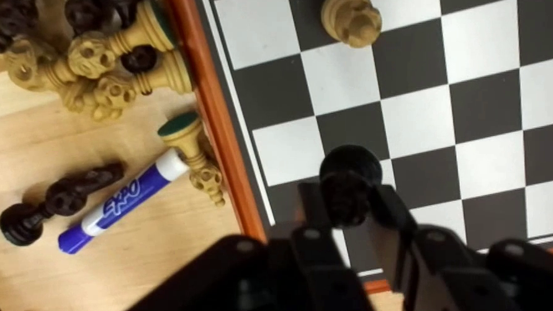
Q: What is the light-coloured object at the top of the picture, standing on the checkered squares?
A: It is a light-coloured chess piece.
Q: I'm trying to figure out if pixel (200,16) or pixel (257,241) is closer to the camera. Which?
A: pixel (257,241)
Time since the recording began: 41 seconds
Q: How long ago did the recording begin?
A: 41 seconds ago
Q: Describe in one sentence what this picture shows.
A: A dark gripper reaches over a black-and-white chessboard next to a dark chess piece, with more chess pieces and a marker lying on the wooden table to the left.
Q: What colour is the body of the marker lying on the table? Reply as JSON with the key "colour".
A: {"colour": "blue"}
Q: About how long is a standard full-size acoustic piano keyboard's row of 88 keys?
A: It is about 1.2 metres long.
